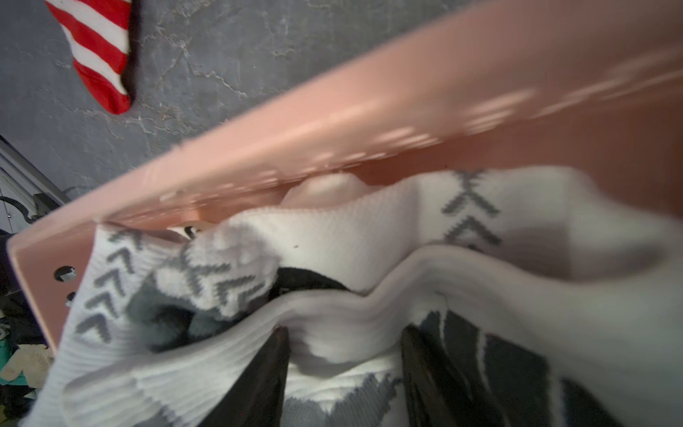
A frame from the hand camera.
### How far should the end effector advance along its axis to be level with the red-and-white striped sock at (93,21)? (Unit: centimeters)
13.2cm more.

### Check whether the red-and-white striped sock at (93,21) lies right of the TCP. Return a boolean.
false

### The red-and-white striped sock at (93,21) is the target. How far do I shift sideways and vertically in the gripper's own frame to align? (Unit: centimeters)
Shift 16.9cm to the left and 12.0cm up.

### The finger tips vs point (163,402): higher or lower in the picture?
The finger tips are higher in the picture.

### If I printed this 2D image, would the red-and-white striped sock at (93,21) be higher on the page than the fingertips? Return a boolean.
True.

